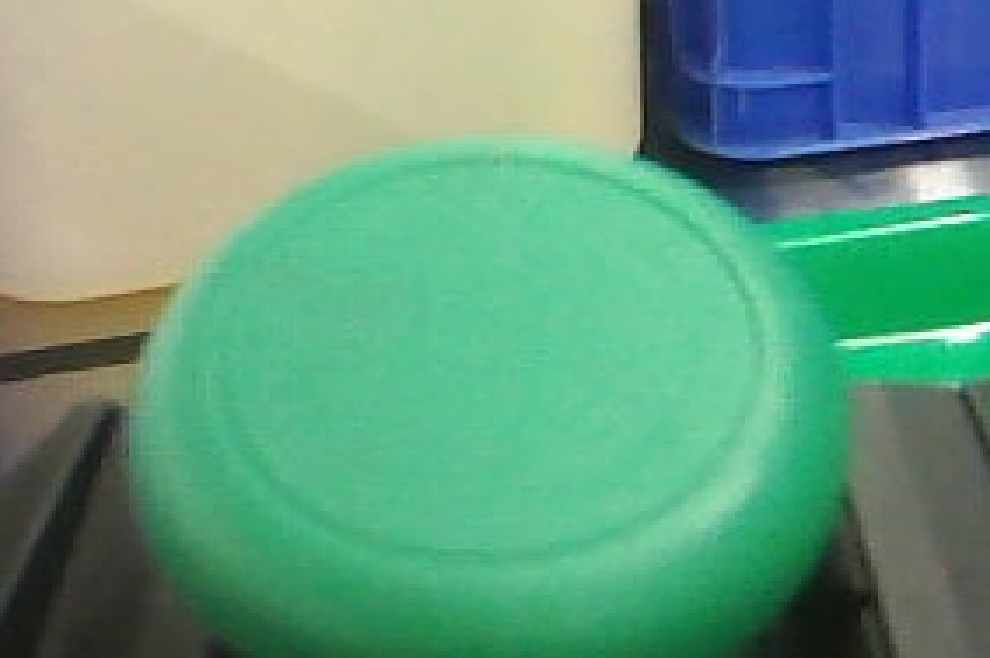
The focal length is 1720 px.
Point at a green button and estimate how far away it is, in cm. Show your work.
Pixel: (481, 428)
Opposite edges: (131, 432), (844, 432)
Span in the image = 844 − 131 = 713 px
Real span ≈ 3.5 cm
Depth = focal length × real span / span in the image = 1720 × 3.5 / 713 = 8.4 cm
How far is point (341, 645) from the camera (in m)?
0.08
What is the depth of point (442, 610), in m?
0.08
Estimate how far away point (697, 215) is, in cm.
9.5
